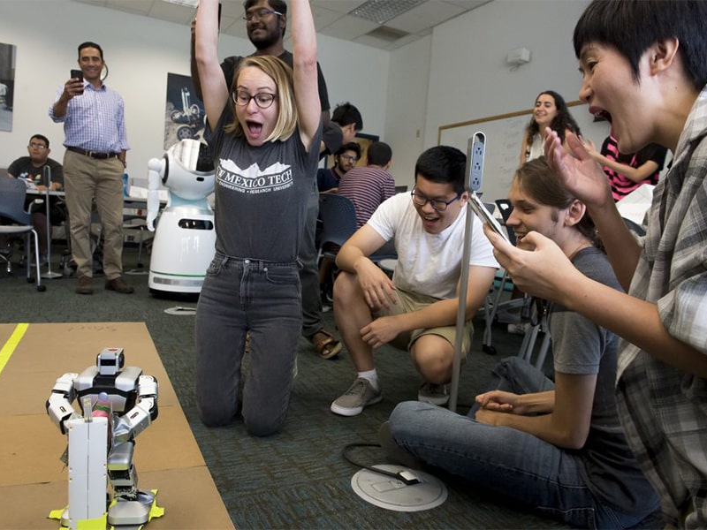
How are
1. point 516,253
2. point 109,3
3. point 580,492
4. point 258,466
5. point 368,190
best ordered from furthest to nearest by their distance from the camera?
point 109,3 → point 368,190 → point 258,466 → point 580,492 → point 516,253

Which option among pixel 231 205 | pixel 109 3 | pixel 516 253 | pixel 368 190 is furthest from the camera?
pixel 109 3

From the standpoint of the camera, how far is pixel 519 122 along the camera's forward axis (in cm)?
544

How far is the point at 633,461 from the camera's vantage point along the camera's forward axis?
107 cm

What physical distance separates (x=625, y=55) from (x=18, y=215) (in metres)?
3.96

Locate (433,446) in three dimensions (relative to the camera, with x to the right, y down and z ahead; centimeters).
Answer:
(19, 43, 120)

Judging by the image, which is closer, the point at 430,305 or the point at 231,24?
the point at 430,305

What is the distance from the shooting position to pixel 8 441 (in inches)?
52.2

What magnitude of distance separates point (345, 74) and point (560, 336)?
23.5 ft

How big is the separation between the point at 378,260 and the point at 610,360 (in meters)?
1.91

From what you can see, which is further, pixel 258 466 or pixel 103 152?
pixel 103 152

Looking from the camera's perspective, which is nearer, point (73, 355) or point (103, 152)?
point (73, 355)

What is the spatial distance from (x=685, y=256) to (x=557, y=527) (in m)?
0.85

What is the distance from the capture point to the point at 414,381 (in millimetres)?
2162

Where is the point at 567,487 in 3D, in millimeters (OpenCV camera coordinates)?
(473, 491, 1128)

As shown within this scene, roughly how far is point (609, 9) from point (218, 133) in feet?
4.04

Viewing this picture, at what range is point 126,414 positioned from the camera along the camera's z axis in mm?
859

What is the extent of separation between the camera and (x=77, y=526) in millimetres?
790

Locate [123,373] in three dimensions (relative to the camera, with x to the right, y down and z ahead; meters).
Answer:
(-0.43, 0.20, 0.92)

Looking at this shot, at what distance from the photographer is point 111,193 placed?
3449mm

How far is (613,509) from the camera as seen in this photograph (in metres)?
1.11

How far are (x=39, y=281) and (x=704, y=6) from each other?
3.82 meters

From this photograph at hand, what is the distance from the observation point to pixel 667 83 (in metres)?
0.66
